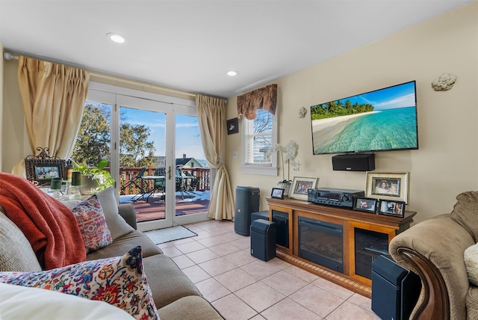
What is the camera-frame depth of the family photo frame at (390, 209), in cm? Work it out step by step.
Edges: (378, 206), (405, 210)
Physical size across the line of sight ≈ 22.2 cm
Size in pixels = √((405 − 378)² + (210 − 206)²) = 27 px
Focal length ≈ 220 px
Distance = focal length × physical size ÷ size in pixels = 220 × 22.2 ÷ 27 = 180.9 cm
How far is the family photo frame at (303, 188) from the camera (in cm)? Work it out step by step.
Edges: (290, 187), (317, 187)
Physical size across the line of sight ≈ 32.2 cm
Size in pixels = 317 − 290 = 27 px
Distance = focal length × physical size ÷ size in pixels = 220 × 32.2 ÷ 27 = 262.4 cm
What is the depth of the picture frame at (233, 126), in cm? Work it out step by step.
Edges: (232, 118), (232, 134)
Physical size across the line of sight ≈ 30.7 cm
Size in pixels = 134 − 118 = 16 px
Distance = focal length × physical size ÷ size in pixels = 220 × 30.7 ÷ 16 = 422.1 cm
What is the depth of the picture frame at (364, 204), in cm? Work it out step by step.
Edges: (353, 202), (377, 206)
Physical size across the line of sight ≈ 21.5 cm
Size in pixels = √((377 − 353)² + (206 − 202)²) = 24 px
Distance = focal length × physical size ÷ size in pixels = 220 × 21.5 ÷ 24 = 197.1 cm
